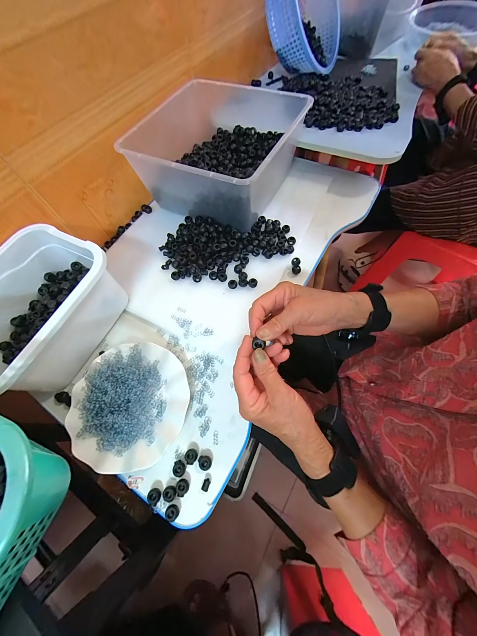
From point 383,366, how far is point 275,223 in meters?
0.344

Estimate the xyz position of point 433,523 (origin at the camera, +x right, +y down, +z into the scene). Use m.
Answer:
(0.168, 0.177, 0.200)

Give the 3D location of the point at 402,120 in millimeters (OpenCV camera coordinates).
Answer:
(398, -481, 563)

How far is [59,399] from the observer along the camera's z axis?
1.254ft

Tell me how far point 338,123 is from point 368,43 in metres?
0.509

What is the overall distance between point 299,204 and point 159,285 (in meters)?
0.383

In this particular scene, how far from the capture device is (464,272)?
2.324ft

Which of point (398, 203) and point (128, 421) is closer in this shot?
point (128, 421)

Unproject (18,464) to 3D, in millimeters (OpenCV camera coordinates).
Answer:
(-161, 107, 170)

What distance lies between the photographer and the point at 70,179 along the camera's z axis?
1.404ft

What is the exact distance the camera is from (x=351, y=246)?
121.8 cm

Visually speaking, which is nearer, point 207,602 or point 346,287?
point 207,602

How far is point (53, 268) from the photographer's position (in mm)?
439

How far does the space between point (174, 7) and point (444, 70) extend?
2.187 ft

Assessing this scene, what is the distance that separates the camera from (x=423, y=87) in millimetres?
609

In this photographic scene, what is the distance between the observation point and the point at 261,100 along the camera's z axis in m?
0.536

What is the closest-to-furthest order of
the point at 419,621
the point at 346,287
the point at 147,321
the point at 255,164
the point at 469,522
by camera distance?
the point at 469,522
the point at 419,621
the point at 147,321
the point at 255,164
the point at 346,287

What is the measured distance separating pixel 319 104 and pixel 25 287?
0.795 m

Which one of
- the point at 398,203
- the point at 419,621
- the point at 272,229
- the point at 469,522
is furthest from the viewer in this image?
the point at 398,203

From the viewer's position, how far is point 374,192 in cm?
54.9

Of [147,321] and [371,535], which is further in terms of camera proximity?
[147,321]

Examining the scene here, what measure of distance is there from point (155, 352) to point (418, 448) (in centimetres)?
38.0

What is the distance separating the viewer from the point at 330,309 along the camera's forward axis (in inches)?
11.07
